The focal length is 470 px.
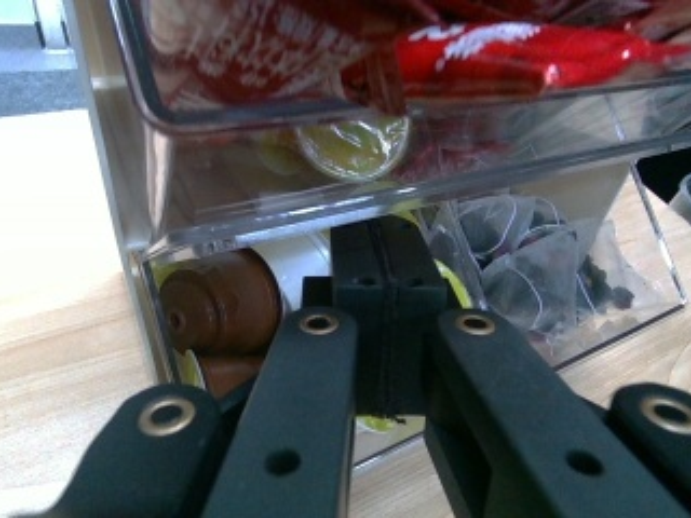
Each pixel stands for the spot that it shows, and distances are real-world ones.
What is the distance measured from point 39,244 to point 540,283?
0.946 ft

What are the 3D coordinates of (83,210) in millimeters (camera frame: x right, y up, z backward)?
(-172, 32, -302)

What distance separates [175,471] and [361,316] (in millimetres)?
46

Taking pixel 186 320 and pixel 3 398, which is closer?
pixel 186 320

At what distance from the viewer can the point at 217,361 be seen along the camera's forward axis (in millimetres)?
167

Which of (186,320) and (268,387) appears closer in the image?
(268,387)

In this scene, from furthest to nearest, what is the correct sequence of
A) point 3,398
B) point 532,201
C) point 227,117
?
1. point 532,201
2. point 3,398
3. point 227,117

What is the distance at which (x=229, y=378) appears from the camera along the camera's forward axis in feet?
0.534

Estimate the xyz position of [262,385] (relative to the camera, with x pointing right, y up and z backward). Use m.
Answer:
(-0.011, -0.017, -0.063)

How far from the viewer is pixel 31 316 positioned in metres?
0.249

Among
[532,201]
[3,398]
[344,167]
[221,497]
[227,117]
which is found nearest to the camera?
[221,497]

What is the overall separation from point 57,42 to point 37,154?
1.464 meters

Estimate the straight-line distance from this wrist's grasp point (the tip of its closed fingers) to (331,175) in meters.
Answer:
0.071

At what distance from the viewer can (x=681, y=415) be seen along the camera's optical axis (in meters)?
0.060

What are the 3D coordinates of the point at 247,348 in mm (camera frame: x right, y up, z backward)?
(-39, -35, -184)

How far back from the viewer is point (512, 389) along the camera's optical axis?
2.46 inches

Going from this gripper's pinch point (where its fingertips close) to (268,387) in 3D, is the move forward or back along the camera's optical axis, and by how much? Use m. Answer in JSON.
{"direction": "back", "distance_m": 0.050}

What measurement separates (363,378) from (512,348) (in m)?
0.031

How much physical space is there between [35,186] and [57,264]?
70mm

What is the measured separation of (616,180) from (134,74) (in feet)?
0.908

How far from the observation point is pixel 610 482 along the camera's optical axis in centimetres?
4.8

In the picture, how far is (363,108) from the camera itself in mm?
67

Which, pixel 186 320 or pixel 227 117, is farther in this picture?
pixel 186 320

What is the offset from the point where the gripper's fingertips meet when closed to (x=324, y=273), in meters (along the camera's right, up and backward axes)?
(-0.017, 0.001, -0.084)

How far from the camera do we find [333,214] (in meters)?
0.136

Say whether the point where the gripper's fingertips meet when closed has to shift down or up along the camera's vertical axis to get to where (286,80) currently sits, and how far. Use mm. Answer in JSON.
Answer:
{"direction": "up", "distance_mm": 28}

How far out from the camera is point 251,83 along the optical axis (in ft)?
0.190
